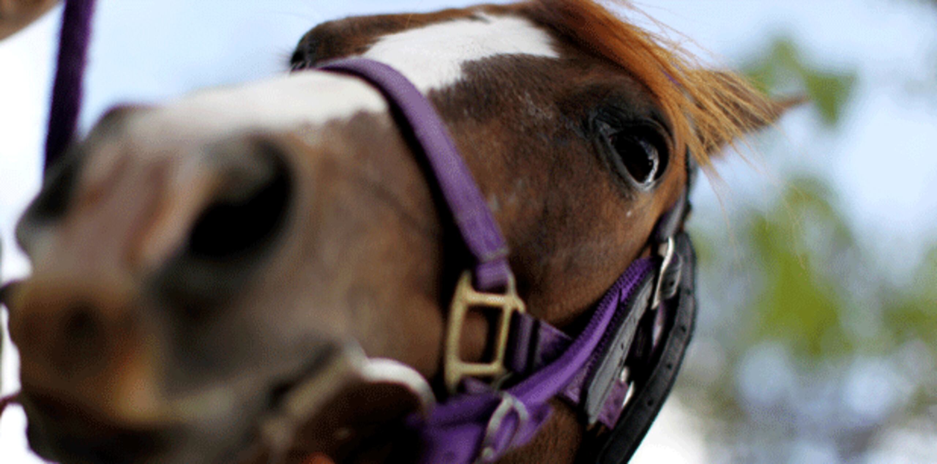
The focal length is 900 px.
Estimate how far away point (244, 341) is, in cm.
34.2
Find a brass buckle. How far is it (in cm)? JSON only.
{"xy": [458, 321], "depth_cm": 43.3}
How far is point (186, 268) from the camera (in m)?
0.322
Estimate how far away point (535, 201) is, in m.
0.479
